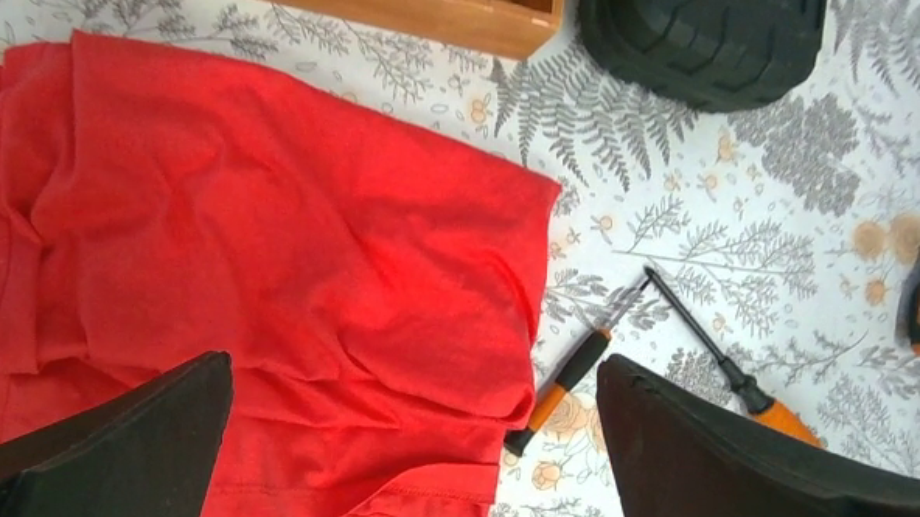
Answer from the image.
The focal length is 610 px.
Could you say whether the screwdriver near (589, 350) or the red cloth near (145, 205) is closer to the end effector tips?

The red cloth.

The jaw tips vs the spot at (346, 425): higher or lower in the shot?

Higher.

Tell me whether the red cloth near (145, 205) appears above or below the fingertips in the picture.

Above.

